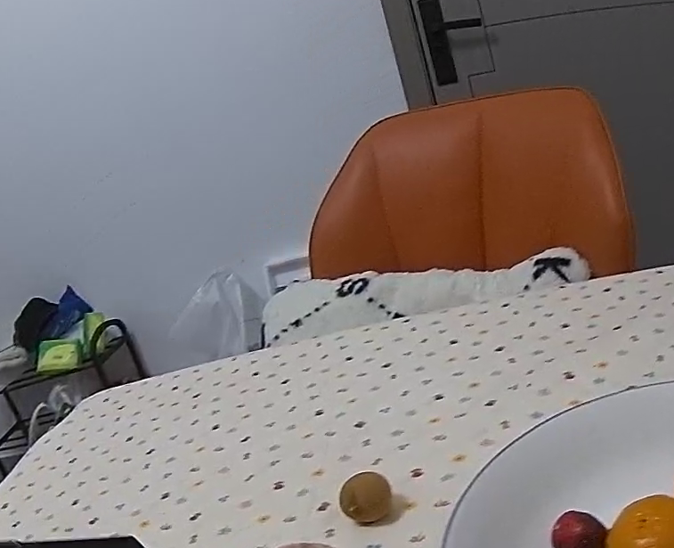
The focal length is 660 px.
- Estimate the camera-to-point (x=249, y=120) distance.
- 1.81 m
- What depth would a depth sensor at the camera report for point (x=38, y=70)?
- 1.86 m
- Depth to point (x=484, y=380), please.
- 0.44 m
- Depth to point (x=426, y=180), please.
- 0.93 m
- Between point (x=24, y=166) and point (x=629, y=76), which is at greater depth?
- Point (x=24, y=166)
